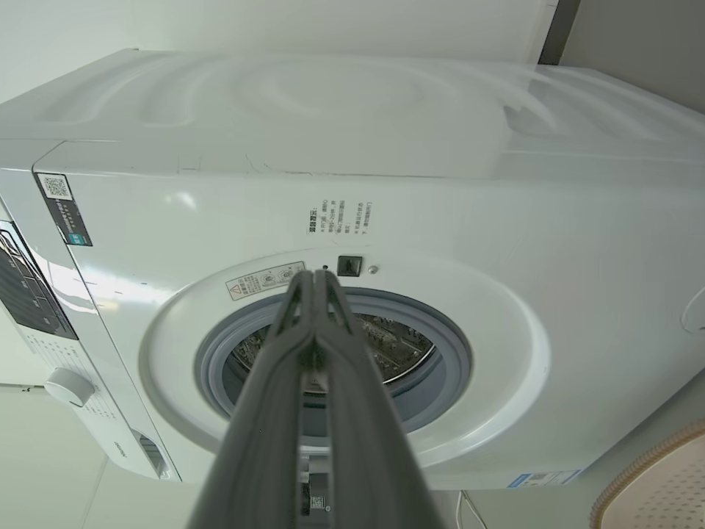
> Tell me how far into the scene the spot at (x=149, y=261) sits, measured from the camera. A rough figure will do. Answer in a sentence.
The camera is 29 cm from the spot at (x=149, y=261).
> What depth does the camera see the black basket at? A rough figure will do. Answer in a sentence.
This image doesn't seem to have a black basket in it.
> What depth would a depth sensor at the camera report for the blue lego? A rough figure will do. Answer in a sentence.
I don't see the blue lego anywhere in the frame.
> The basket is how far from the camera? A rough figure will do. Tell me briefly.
About 42 cm.
